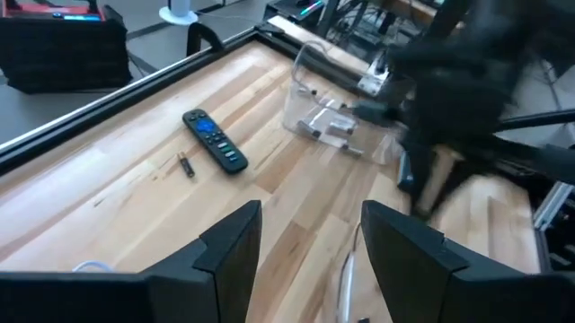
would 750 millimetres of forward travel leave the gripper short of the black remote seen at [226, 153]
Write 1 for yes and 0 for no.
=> 0
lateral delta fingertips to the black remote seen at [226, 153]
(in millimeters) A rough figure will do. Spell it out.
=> One hundred six millimetres left
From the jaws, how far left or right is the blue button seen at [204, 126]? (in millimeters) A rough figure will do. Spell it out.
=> One hundred forty-eight millimetres left
